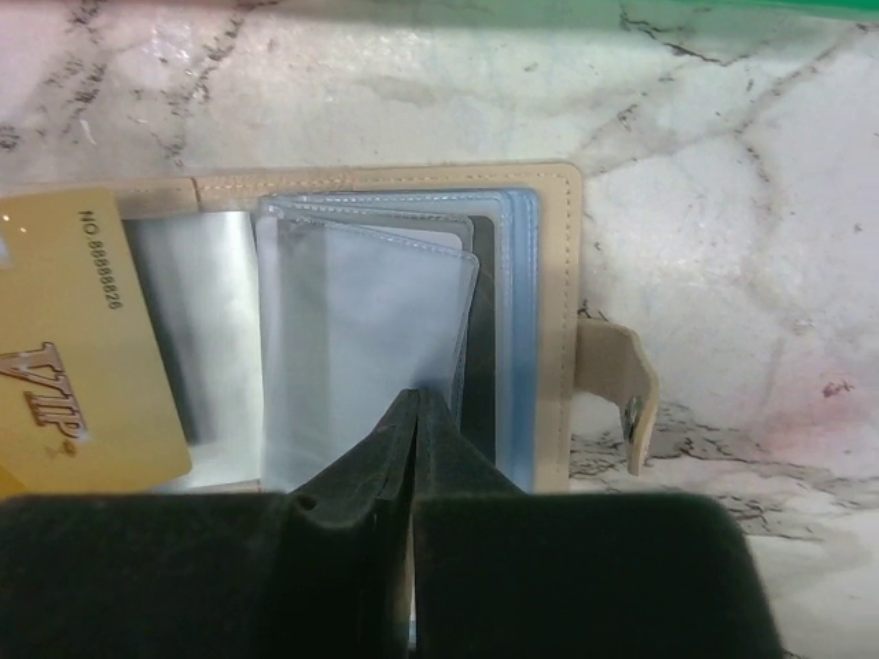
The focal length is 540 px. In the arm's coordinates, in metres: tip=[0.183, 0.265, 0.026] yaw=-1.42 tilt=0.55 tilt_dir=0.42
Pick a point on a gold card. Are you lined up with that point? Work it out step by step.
Gold card: at (89, 422)
Spot straight below the gripper: (430, 381)
Error right in the image ≈ -0.084 m
Error up in the image ≈ 0.001 m
Image right, in the arm's axes = (cos(yaw), sin(yaw)) = (cos(-1.42), sin(-1.42)) = (0.150, -0.989)
Image up, in the arm's axes = (-sin(yaw), cos(yaw)) = (0.989, 0.150)
Move = error right * image right + error up * image up = -0.084 * (0.150, -0.989) + 0.001 * (0.989, 0.150) = (-0.012, 0.083) m
Goal = tip + move = (0.183, 0.265) + (-0.012, 0.083) = (0.171, 0.348) m
Distance to move = sqrt((-0.012)^2 + 0.083^2) = 0.084 m
Lined up (within 0.02 m)? 0.084 >= 0.02, so no
